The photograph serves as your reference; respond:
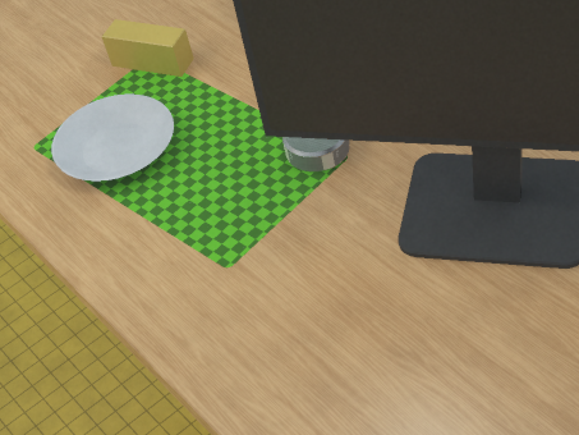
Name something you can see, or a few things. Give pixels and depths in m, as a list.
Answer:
- block (148, 47): 1.535 m
- plate (113, 137): 1.483 m
- monitor (488, 72): 1.126 m

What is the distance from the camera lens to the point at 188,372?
119.6 centimetres

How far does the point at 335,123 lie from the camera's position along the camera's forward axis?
4.051 feet

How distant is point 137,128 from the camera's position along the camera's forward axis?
1488 mm

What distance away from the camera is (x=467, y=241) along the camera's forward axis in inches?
49.14

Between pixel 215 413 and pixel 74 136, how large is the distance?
0.512 metres

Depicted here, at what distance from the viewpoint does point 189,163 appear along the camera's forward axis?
4.689 feet

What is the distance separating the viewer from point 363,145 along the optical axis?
140.0 cm

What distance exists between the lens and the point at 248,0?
44.52 inches

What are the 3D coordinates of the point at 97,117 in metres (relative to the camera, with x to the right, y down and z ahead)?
(-0.269, -0.140, 1.504)

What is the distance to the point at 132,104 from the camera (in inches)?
59.17

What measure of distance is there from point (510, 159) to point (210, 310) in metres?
0.391

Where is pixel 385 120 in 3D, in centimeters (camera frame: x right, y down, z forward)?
(10.9, -11.0, 121.3)

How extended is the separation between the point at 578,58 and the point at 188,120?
593mm
